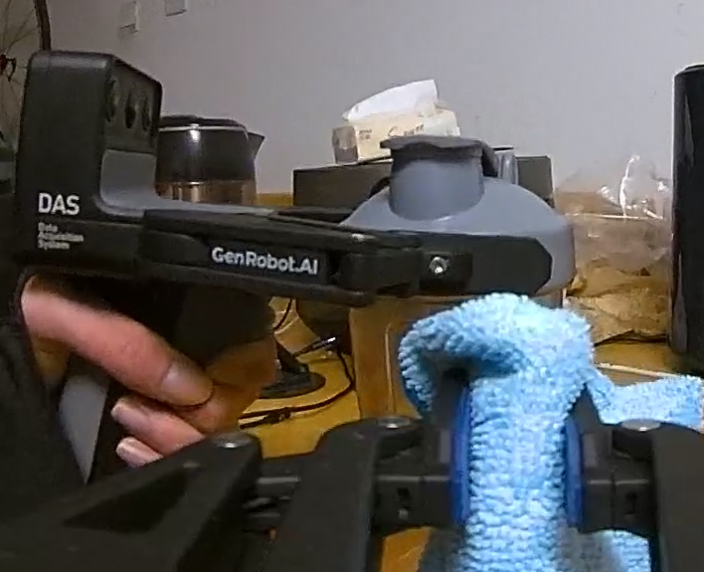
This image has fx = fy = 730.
**Question:** Estimate how far from the lens pixel (6, 292) is.
A. 40.6 cm B. 26.8 cm
**Answer:** B.

**Question:** Depth reading at pixel (497, 412)?
A. 61.5 cm B. 19.8 cm C. 11.2 cm D. 34.9 cm
**Answer:** C.

**Question:** When you look at this photo, can you tell me which of the two, pixel (79, 85) or pixel (275, 440), is positioned farther away from the camera that took it?
A. pixel (79, 85) B. pixel (275, 440)
**Answer:** B.

**Question:** Find the depth of pixel (72, 337).
A. 55.6 cm B. 25.6 cm C. 121.1 cm D. 263.5 cm
**Answer:** B.

**Question:** Looking at this photo, is pixel (224, 160) farther from the camera than pixel (314, 488)?
A. No B. Yes
**Answer:** B.

**Question:** Please give distance of pixel (275, 440) from pixel (72, 337).
A. 15.5 cm B. 30.4 cm C. 59.8 cm
**Answer:** B.

